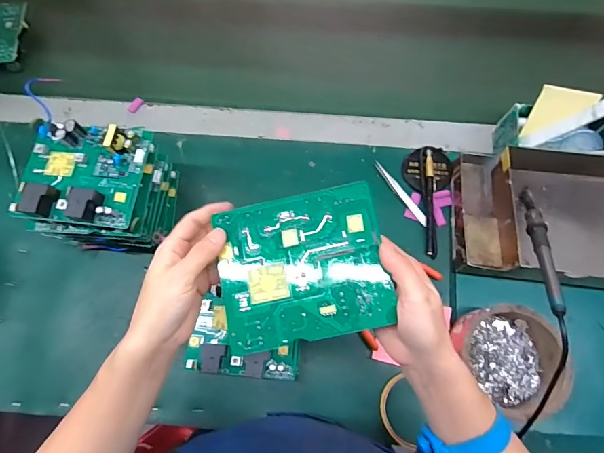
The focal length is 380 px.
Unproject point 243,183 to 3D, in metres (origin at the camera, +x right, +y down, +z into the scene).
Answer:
(-0.085, -0.062, 0.550)

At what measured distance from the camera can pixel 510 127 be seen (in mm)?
513

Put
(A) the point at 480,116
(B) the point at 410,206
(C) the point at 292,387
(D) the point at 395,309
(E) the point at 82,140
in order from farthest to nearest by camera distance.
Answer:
(A) the point at 480,116
(B) the point at 410,206
(C) the point at 292,387
(E) the point at 82,140
(D) the point at 395,309

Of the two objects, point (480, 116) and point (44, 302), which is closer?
point (44, 302)

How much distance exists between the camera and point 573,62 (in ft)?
2.473

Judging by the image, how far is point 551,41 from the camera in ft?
2.441

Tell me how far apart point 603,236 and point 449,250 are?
214 mm

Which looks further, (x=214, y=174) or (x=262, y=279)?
(x=214, y=174)

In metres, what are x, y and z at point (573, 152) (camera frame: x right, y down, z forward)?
(0.366, -0.099, 0.514)

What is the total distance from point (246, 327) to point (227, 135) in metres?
0.361

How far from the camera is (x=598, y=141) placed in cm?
51.3

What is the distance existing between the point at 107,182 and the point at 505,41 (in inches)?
30.31

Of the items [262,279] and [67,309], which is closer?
[262,279]

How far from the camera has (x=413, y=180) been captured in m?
0.543

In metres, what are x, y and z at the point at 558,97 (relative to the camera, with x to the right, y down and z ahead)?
(0.330, -0.165, 0.489)

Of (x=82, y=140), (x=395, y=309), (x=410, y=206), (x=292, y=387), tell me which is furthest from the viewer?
(x=410, y=206)

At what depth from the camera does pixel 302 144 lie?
0.563m

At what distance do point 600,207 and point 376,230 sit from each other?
407 mm

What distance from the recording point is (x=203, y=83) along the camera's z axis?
0.689 meters

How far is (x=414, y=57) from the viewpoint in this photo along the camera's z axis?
2.448 feet

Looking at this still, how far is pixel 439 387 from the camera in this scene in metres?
0.291

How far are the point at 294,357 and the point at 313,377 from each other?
0.044 meters

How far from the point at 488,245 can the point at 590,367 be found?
20.6 cm
